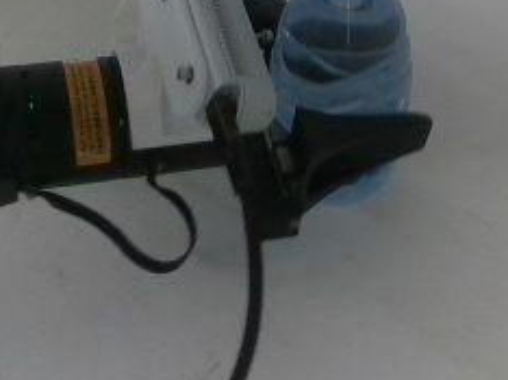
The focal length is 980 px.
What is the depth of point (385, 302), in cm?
48.0
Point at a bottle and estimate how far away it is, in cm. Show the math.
Position in the image: (339, 57)
Endpoints: (279, 28), (405, 23)
Size in the image = √((405 - 279)² + (28 - 23)²) = 126 px
Actual size ≈ 5.5 cm
Distance = focal length · actual size / size in the image = 980 · 5.5 / 126 = 42.8 cm
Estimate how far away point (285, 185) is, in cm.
43.3
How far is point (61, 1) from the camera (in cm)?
60.7
